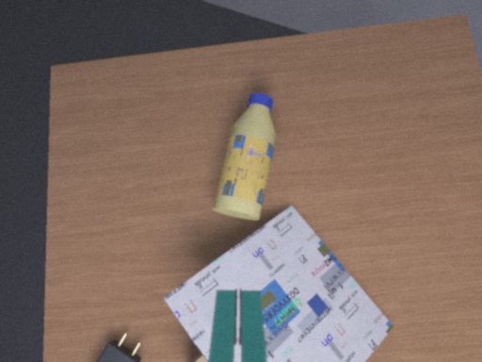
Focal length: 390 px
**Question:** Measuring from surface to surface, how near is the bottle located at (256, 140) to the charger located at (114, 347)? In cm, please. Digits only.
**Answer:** 16.9

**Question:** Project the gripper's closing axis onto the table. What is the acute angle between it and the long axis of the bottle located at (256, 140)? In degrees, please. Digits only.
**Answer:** 79

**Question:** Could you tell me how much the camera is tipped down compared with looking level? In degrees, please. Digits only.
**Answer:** 76

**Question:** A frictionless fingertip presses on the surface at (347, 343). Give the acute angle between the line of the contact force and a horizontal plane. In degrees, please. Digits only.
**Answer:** 63

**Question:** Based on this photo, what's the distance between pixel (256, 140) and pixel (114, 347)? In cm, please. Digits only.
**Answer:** 27.7

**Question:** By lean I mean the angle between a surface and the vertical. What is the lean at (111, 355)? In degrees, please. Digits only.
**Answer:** 90

